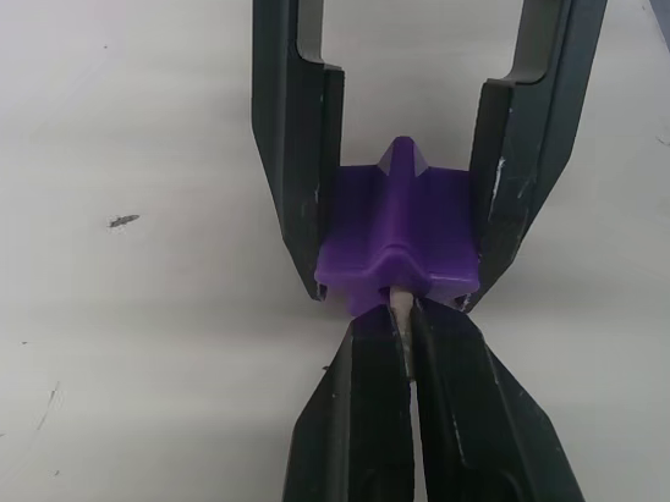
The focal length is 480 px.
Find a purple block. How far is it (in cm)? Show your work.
Position in the image: (400, 231)
Edges: (328, 232), (468, 215)
Size in pixels = √((468 - 328)² + (232 - 215)²) = 141 px
Real size ≈ 2.7 cm
Depth = focal length × real size / size in pixels = 480 × 2.7 / 141 = 9.2 cm
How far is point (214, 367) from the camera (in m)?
0.101
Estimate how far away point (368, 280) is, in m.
0.089
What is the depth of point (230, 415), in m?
0.097
